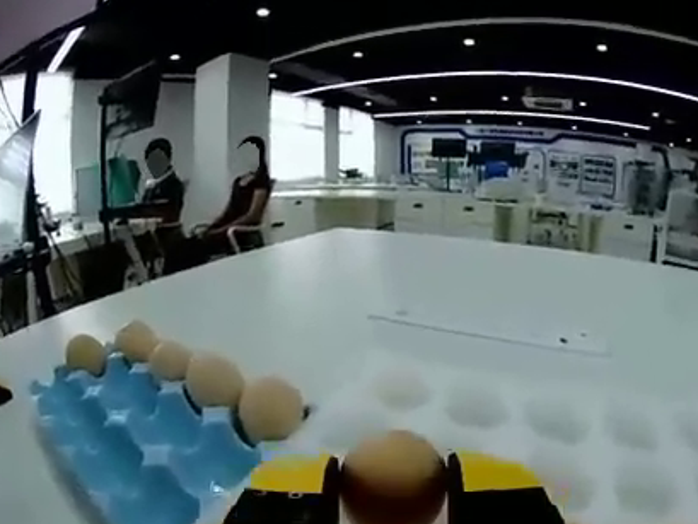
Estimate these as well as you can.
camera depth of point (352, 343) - 0.374 metres.
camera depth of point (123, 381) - 0.236 metres.
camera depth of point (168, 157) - 2.514 metres.
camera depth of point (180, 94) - 4.491 metres.
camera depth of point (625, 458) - 0.132 metres.
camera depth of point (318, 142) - 6.326 metres.
